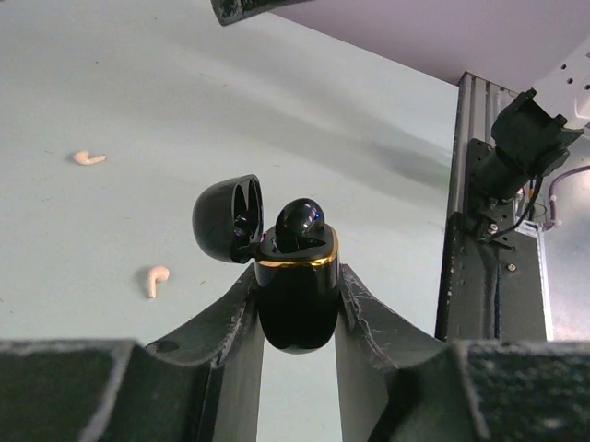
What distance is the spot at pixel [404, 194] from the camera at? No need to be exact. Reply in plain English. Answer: It's roughly 21 inches from the lens.
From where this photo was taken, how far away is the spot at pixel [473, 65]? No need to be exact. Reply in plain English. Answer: About 29 inches.
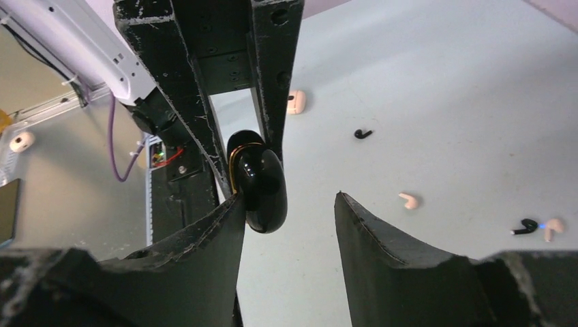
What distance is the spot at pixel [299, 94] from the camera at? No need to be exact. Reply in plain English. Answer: It's roughly 22 inches from the lens.
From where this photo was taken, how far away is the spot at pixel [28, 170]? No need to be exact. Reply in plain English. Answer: About 26 inches.
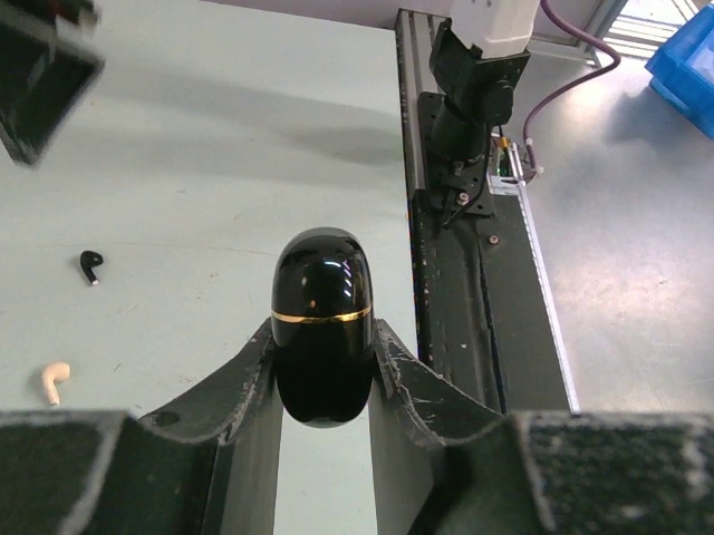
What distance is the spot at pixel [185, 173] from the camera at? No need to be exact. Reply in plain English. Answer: It's roughly 19 inches from the lens.
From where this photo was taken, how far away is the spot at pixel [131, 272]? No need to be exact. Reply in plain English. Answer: About 16 inches.
